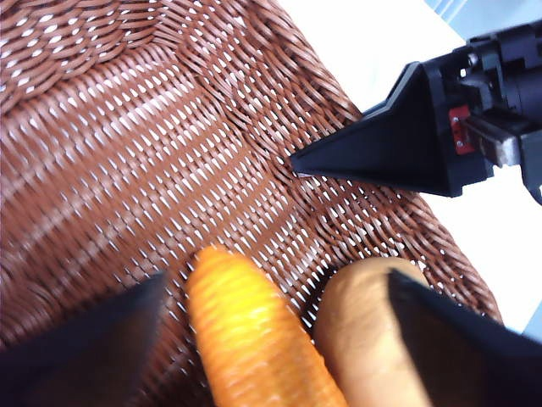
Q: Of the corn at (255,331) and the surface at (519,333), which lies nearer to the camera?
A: the surface at (519,333)
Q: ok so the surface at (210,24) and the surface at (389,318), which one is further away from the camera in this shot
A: the surface at (210,24)
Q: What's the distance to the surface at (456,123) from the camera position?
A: 0.173 m
